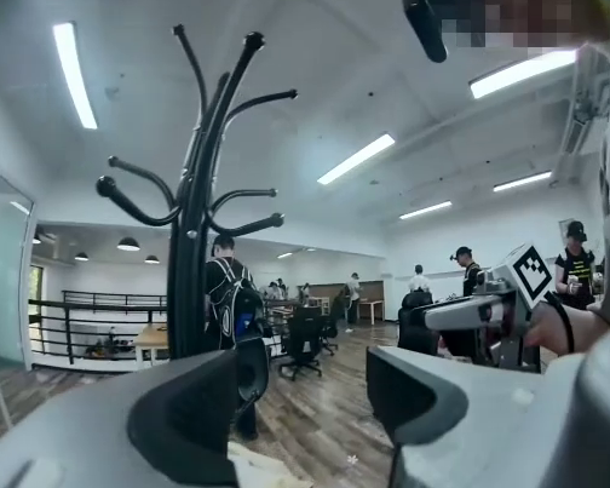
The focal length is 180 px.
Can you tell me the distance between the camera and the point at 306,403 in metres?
1.487

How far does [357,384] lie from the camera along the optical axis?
6.017ft

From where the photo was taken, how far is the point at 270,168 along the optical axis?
340.2 centimetres

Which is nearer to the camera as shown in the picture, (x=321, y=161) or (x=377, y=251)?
(x=321, y=161)

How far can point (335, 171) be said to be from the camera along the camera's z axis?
2389 mm

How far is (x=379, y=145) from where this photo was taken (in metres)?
1.884

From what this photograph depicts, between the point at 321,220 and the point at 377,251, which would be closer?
the point at 321,220

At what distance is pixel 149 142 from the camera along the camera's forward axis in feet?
7.046

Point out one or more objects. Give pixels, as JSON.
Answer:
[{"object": "cloth", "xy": [263, 487]}]

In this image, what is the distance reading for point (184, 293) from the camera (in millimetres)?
207

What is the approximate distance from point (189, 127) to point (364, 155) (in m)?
2.512

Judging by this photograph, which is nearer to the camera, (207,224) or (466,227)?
(207,224)

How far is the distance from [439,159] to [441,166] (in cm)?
23.8

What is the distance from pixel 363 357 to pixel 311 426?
1.813 meters

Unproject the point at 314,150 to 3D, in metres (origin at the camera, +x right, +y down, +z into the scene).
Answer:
(0.162, -1.626, 3.023)

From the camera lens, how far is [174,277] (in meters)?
0.208

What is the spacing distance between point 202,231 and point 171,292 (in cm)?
9.7

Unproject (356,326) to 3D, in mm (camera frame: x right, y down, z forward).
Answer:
(1559, 2449, 5031)
